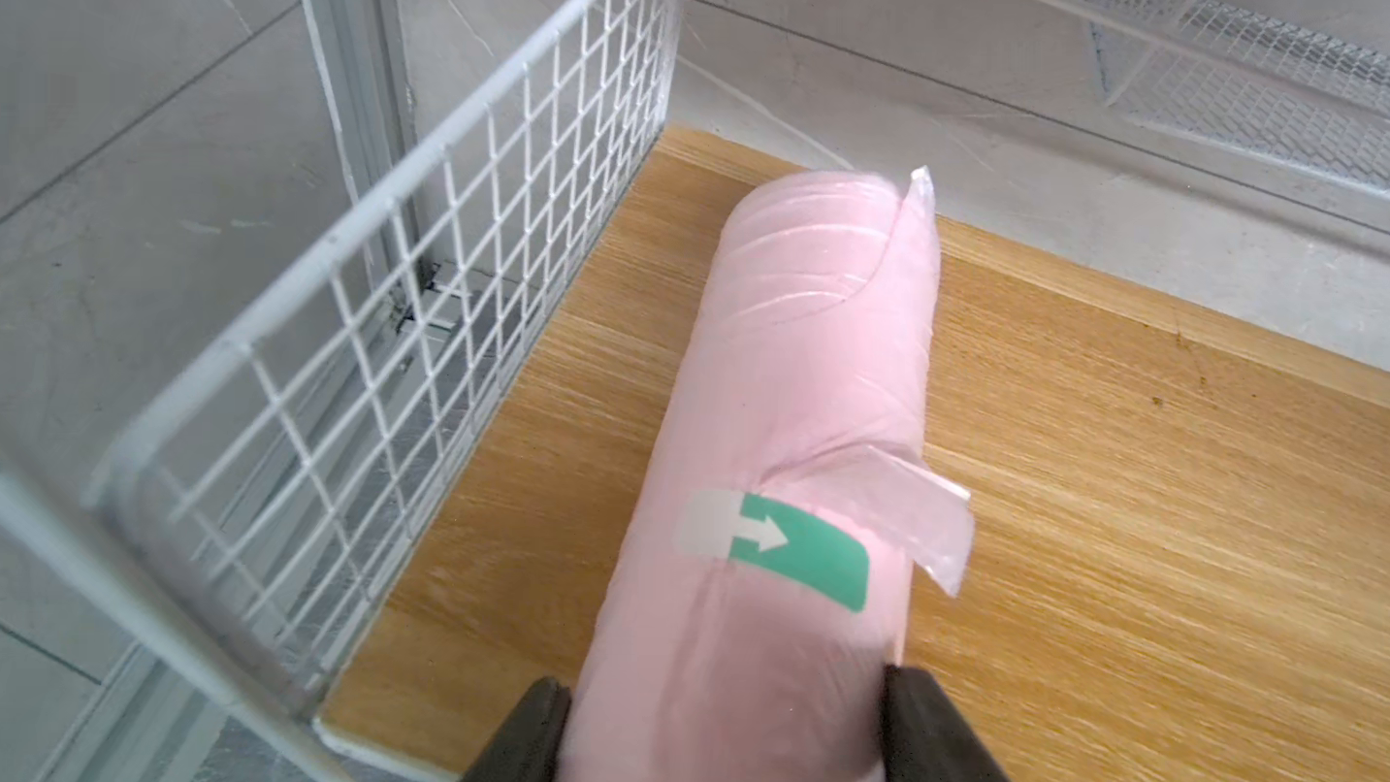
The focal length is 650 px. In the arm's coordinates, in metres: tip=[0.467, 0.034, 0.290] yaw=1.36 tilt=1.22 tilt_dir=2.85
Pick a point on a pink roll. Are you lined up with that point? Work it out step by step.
Pink roll: at (786, 439)
Spot straight below the gripper: (729, 717)
Gap right in the image ≈ 0.004 m
Gap up in the image ≈ 0.032 m
Image right, in the arm's axes = (cos(yaw), sin(yaw)) = (cos(1.36), sin(1.36)) = (0.209, 0.978)
Image up, in the arm's axes = (-sin(yaw), cos(yaw)) = (-0.978, 0.209)
Move = gap right * image right + gap up * image up = 0.004 * (0.209, 0.978) + 0.032 * (-0.978, 0.209) = (-0.030, 0.011) m
Goal = tip + move = (0.467, 0.034) + (-0.030, 0.011) = (0.437, 0.045) m
Length of the move = sqrt((-0.030)^2 + 0.011^2) = 0.032 m
Lined up (within 0.02 m)? 0.032 >= 0.02, so no
